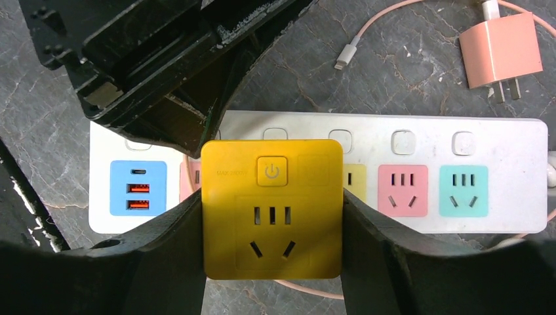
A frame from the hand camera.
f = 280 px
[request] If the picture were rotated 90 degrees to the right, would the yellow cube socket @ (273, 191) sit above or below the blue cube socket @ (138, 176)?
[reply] below
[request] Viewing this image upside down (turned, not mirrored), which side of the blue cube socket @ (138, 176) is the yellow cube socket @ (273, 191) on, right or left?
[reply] left
